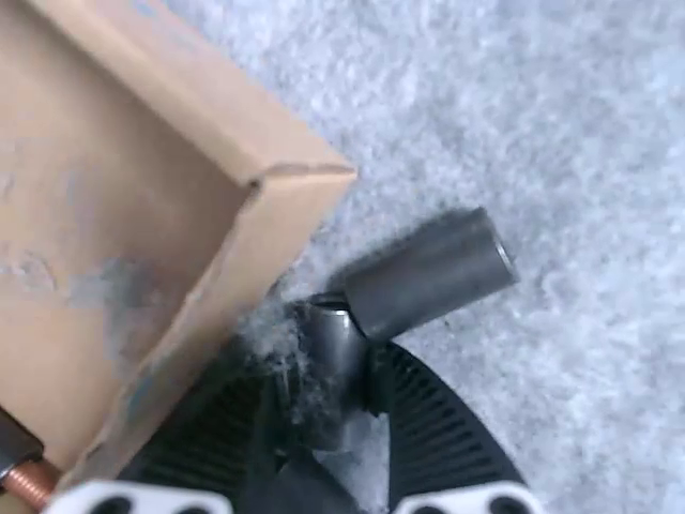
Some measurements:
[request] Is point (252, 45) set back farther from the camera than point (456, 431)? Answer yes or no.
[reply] Yes.
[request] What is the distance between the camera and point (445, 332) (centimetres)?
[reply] 11.2
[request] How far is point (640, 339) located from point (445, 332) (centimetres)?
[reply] 4.1
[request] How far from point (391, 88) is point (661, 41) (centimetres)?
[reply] 5.4
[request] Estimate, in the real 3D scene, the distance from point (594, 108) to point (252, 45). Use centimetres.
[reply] 7.7
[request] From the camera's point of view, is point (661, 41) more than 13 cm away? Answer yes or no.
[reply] No.
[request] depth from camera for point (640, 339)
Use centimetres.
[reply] 10.3
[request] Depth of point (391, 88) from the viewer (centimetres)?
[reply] 10.8
